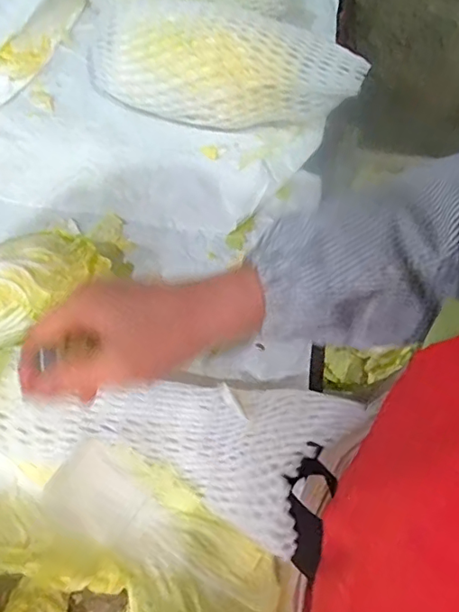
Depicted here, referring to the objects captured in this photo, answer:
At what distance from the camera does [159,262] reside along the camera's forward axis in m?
0.557

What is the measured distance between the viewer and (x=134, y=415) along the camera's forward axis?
433 mm

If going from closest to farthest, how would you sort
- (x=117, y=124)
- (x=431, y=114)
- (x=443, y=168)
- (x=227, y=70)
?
(x=443, y=168) < (x=227, y=70) < (x=117, y=124) < (x=431, y=114)

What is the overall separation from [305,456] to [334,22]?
0.573 m

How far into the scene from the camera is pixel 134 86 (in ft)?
1.908

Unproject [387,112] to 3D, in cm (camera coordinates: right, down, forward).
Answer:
(36.6, -44.9, 127.8)

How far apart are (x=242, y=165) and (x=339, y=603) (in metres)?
0.460

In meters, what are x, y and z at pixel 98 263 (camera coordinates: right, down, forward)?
(-0.117, -0.038, 0.493)

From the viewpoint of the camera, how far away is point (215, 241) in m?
0.566

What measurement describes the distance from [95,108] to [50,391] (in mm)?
417

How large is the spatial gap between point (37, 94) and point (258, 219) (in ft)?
0.998

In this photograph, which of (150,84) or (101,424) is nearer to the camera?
(101,424)

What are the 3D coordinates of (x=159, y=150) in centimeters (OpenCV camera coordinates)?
(-7.7, -17.1, 60.8)

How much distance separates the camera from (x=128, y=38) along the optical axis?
1.879 feet

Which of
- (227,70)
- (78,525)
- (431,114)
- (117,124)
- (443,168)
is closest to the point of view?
(443,168)

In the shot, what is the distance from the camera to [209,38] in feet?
1.793

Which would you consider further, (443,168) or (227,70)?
(227,70)

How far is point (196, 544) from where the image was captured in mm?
426

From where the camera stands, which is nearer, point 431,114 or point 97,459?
point 97,459

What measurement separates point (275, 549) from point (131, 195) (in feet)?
1.297

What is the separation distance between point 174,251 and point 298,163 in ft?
0.549

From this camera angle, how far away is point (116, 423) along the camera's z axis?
428 millimetres

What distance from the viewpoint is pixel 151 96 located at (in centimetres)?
58.5
